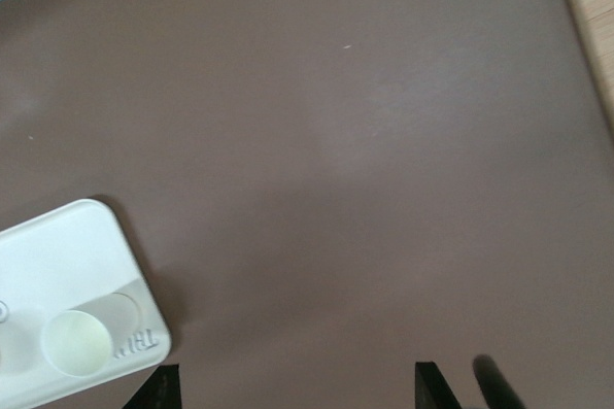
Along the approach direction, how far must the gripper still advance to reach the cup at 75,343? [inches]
10.4

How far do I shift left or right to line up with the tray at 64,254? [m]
left: 0.304

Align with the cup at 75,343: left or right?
left

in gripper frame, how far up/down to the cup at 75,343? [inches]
down: 4.1

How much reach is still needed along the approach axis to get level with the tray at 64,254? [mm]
325

